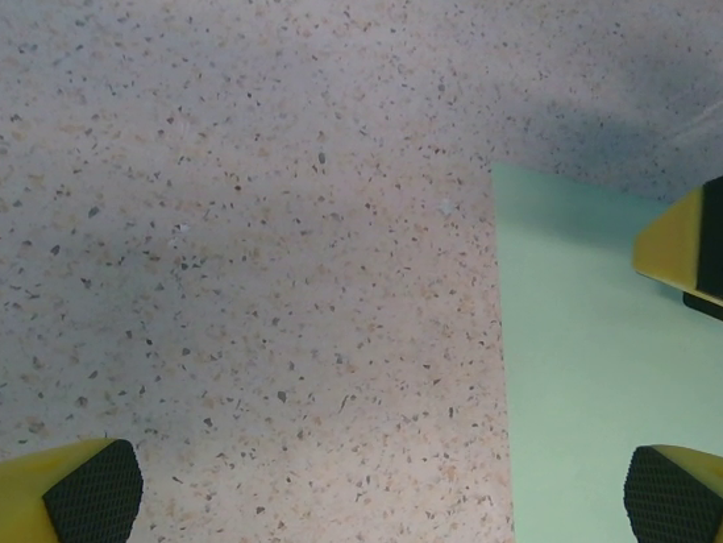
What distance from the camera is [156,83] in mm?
214

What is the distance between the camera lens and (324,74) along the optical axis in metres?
0.25

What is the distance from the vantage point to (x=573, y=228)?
275 millimetres

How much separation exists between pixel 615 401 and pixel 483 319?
83mm

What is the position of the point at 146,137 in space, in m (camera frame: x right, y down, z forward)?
(-0.085, -0.053, 0.205)

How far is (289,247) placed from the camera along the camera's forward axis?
21.3cm

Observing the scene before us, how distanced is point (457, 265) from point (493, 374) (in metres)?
0.05

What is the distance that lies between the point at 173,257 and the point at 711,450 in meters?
0.29

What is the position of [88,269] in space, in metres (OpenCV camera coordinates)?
(-0.097, -0.001, 0.183)

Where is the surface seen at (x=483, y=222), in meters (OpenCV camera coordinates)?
(0.061, -0.025, 0.254)

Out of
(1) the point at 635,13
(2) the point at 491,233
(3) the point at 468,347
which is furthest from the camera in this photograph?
(1) the point at 635,13

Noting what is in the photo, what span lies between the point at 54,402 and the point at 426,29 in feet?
0.81

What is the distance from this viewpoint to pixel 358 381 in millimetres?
207

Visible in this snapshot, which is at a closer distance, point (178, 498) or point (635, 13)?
point (178, 498)

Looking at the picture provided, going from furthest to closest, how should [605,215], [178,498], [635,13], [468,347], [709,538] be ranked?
[635,13] → [605,215] → [468,347] → [178,498] → [709,538]

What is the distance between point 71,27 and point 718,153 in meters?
0.39

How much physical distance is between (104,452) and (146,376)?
10.1cm

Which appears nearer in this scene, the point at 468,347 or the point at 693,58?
the point at 468,347

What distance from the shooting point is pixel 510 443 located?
22.3 centimetres

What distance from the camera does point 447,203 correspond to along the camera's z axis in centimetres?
25.0

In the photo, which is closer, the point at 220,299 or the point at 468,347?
the point at 220,299

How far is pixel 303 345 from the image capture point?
20.3cm

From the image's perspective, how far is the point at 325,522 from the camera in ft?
0.61
